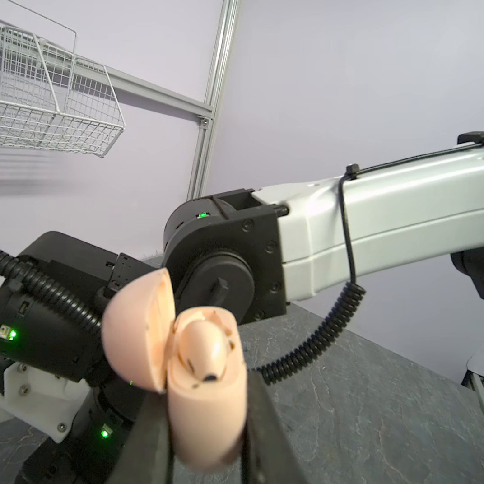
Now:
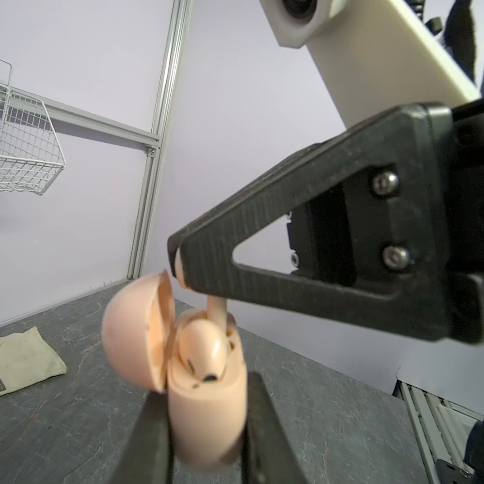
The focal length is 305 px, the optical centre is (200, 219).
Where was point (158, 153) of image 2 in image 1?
[211, 124]
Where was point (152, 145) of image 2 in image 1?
[205, 116]
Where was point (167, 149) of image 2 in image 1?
[220, 120]
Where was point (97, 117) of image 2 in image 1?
[153, 86]
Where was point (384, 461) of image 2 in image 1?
[450, 447]
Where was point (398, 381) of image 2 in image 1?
[469, 371]
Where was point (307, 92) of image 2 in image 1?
[376, 51]
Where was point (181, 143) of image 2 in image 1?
[234, 114]
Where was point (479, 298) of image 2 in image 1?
moved
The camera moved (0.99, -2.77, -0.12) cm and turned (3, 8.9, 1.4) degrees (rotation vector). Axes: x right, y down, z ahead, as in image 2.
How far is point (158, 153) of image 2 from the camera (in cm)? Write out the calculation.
In image 1: (211, 124)
Lens distortion: small, but non-square pixels can throw off triangulation
Estimated depth ≈ 89.3 cm
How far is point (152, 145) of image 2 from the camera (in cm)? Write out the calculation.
In image 1: (205, 116)
Lens distortion: small, but non-square pixels can throw off triangulation
Estimated depth ≈ 86.2 cm
